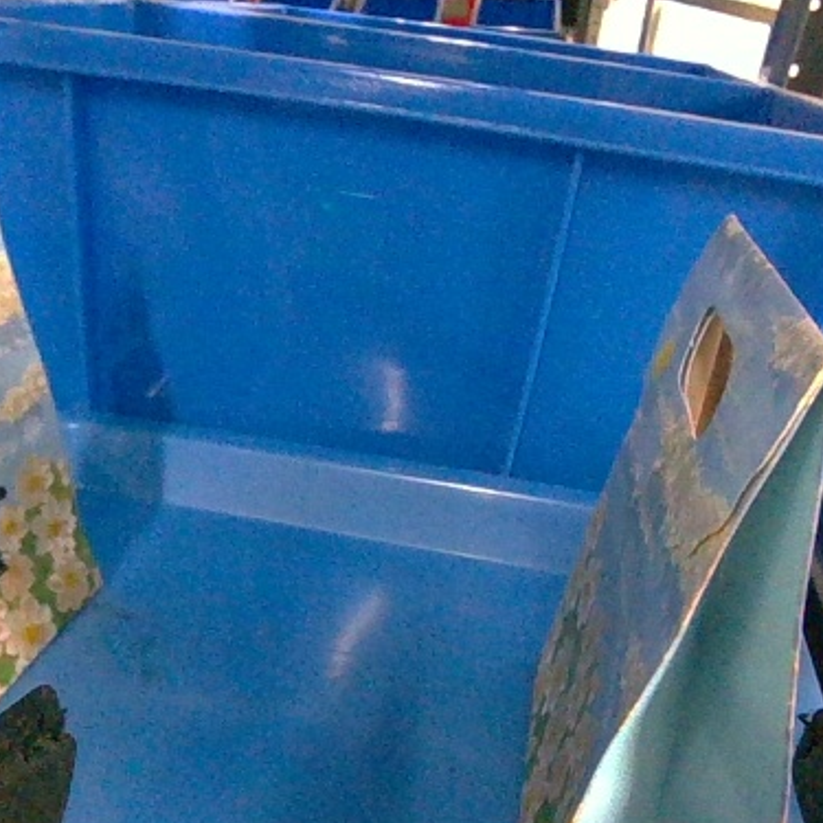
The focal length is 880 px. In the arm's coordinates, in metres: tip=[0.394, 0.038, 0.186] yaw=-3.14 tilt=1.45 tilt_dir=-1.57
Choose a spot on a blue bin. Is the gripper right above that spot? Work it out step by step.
Blue bin: pixel (361, 257)
Going straight down, the gripper lands: below the image
Offset right in the image: about -0.014 m
Offset up in the image: about 0.260 m
Image right, in the arm's axes = (cos(yaw), sin(yaw)) = (cos(-3.14), sin(-3.14)) = (-1.000, -0.002)
Image up, in the arm's axes = (-sin(yaw), cos(yaw)) = (0.002, -1.000)
Move = offset right * image right + offset up * image up = -0.014 * (-1.000, -0.002) + 0.260 * (0.002, -1.000) = (0.015, -0.260) m
Goal = tip + move = (0.394, 0.038) + (0.015, -0.260) = (0.409, -0.222) m
Distance to move = sqrt(0.015^2 + (-0.260)^2) = 0.260 m
Lined up (within 0.02 m)? 0.260 >= 0.02, so no
